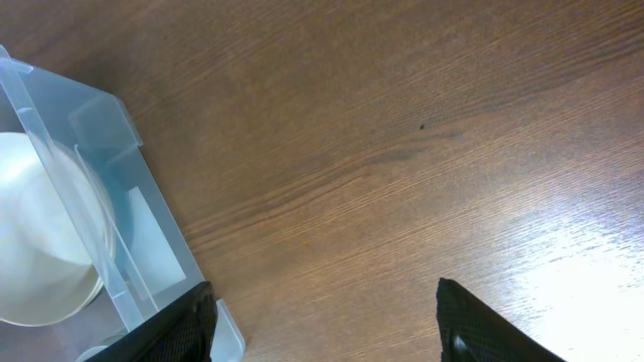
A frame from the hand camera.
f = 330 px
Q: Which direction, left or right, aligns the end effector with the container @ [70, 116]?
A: left
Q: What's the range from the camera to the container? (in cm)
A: 29.9
